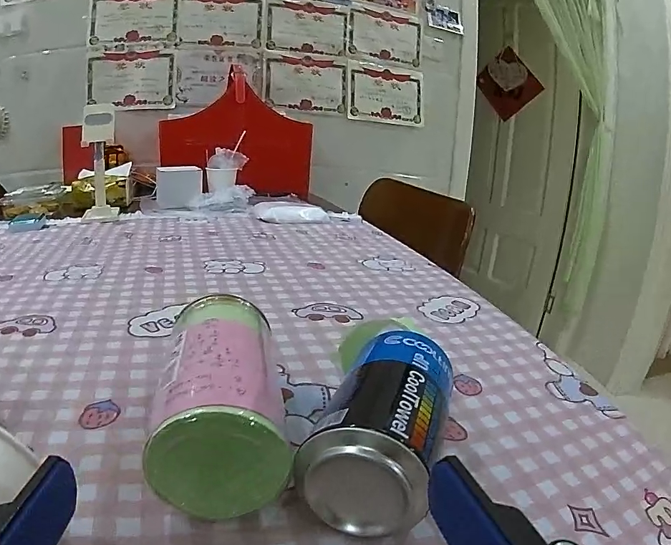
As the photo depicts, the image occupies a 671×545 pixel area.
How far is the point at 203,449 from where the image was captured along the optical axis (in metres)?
0.166

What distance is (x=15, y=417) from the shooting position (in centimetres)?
21.7

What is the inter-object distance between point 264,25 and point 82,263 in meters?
1.043

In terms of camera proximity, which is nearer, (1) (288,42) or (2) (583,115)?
(1) (288,42)

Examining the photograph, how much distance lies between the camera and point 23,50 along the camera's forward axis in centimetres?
97.8

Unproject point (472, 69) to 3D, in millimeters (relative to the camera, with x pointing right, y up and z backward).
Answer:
(533, 760, -1476)

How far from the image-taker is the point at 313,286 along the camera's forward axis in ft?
1.680

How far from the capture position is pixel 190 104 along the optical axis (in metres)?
1.221

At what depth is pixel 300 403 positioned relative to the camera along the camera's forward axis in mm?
289

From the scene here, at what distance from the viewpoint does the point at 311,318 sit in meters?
0.426

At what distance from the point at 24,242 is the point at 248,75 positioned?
89.3cm

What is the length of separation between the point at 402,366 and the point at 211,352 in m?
0.096

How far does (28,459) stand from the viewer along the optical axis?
0.418 ft

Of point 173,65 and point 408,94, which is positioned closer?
point 173,65

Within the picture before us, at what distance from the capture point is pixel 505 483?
231 mm

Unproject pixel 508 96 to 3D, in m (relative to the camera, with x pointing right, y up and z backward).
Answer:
(0.953, 0.952, -2.117)

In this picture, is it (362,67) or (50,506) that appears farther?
(362,67)

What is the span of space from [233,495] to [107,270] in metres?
0.408

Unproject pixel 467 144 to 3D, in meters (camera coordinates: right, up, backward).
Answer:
(0.501, 0.482, -1.561)

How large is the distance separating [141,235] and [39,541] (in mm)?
662

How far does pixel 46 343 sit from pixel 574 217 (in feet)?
7.341

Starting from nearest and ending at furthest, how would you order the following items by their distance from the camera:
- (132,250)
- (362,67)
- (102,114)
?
(132,250) < (102,114) < (362,67)

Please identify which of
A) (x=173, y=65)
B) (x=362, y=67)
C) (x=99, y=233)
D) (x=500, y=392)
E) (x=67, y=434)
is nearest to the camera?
(x=67, y=434)
